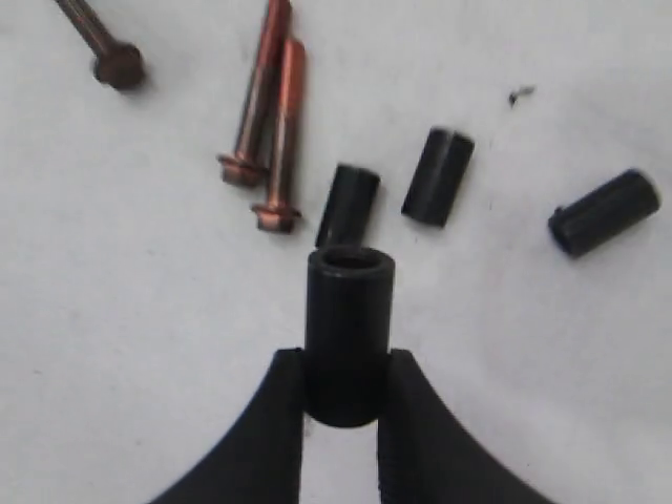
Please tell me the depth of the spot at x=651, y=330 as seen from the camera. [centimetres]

Maybe 20.4 centimetres.

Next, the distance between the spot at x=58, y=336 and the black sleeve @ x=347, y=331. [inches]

approx 7.0 inches

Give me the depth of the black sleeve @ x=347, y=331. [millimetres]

102 millimetres, roughly.

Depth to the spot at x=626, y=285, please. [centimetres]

Looks like 20.4 centimetres.

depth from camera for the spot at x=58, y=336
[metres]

Looks like 0.226 metres.

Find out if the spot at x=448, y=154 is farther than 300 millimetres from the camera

no

